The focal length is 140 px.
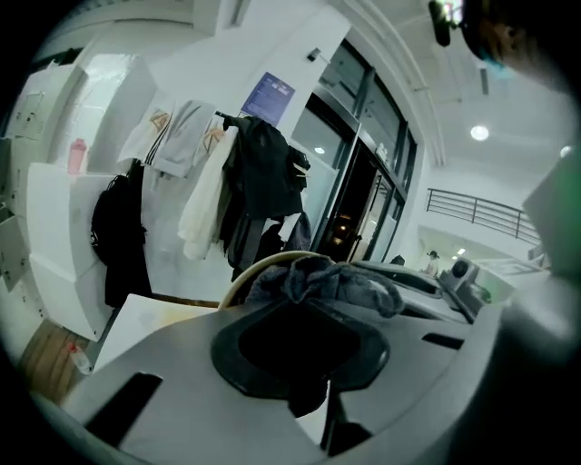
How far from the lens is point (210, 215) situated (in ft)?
1.91

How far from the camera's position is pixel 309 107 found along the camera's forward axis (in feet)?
4.59

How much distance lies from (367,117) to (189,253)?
3061mm

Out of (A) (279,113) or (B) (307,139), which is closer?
(A) (279,113)

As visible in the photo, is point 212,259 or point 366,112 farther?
point 366,112

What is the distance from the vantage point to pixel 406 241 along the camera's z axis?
304.3 centimetres

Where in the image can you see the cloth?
[331,281]

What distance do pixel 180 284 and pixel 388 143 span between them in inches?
163.47

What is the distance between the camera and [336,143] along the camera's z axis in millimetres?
1753

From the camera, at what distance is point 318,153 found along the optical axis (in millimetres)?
1645

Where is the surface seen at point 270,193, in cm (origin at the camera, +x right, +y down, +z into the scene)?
(-10.8, -17.5, 64.2)

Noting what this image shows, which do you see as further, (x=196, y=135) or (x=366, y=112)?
(x=366, y=112)

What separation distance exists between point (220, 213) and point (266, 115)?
0.81 meters

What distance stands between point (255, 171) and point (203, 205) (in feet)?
0.92

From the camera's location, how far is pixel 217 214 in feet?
2.63

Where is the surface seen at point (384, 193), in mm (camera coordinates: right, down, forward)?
(1905, -762, 2519)

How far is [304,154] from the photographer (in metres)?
0.86

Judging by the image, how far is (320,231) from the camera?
181.6 centimetres
